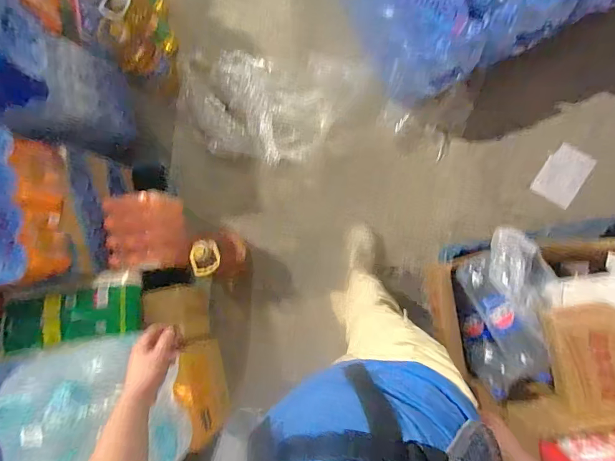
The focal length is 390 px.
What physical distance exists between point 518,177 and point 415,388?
1204 millimetres

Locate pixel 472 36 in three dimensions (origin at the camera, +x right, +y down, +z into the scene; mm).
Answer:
(471, -555, 1115)

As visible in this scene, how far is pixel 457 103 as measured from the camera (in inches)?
54.80

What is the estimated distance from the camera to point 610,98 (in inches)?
52.82

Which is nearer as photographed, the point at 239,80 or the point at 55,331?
the point at 55,331

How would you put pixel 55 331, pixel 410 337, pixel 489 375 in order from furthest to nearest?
pixel 55 331, pixel 489 375, pixel 410 337

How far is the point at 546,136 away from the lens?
4.606 feet

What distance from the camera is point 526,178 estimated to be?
144.2 cm

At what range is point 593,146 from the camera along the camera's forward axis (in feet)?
4.657

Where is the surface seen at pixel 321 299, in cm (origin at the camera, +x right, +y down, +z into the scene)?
(5.5, 27.1, 153.5)

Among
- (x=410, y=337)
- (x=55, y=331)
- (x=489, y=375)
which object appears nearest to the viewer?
(x=410, y=337)

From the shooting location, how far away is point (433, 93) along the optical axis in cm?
123.2

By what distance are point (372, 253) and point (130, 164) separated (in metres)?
0.919

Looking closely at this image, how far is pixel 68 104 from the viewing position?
1.170m

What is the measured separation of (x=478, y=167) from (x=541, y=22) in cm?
51.7

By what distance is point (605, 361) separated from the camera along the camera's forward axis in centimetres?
78.2

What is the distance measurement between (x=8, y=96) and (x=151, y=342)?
76.4 centimetres

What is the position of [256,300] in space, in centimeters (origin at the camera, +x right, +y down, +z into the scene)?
(-19.8, 27.0, 149.8)

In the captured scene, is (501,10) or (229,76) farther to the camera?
(229,76)

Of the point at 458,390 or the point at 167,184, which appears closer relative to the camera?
the point at 458,390

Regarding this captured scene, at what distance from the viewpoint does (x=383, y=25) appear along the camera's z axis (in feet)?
3.674

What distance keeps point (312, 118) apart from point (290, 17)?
0.452 metres

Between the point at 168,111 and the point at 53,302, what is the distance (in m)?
0.848
